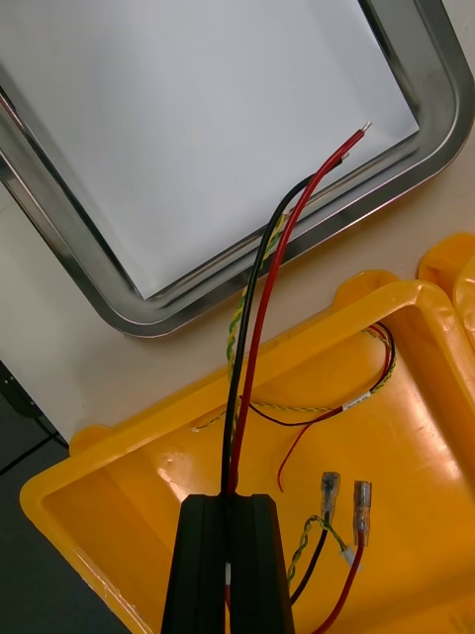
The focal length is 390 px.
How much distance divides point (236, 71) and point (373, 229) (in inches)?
5.24

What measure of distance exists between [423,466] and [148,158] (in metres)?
0.313

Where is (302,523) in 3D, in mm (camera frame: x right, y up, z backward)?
(63, -179, -337)

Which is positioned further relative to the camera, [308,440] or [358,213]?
[308,440]

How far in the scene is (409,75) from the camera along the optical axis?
229 mm

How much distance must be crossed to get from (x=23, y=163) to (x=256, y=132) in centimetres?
14.8

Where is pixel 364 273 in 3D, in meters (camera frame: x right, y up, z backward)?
(0.093, 0.029, -0.269)

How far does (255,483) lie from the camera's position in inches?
12.87

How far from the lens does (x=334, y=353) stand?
0.289 metres

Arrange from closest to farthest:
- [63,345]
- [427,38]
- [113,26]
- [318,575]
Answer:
[427,38] < [113,26] < [63,345] < [318,575]

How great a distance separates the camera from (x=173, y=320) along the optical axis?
0.845ft

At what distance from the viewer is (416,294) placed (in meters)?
0.207

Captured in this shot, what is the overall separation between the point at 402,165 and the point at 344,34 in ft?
0.281

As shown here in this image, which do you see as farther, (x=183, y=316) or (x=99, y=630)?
(x=99, y=630)

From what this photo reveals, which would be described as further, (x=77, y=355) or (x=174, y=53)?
(x=77, y=355)

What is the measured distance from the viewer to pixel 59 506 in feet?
0.905

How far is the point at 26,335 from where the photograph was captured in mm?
305

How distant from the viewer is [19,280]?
292mm

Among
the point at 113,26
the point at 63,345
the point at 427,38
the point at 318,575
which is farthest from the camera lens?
the point at 318,575

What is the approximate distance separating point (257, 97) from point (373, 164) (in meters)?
0.084

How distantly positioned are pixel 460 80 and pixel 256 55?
0.115 m

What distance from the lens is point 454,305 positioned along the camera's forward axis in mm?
210

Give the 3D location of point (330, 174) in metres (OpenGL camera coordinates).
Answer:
(0.065, 0.092, -0.252)
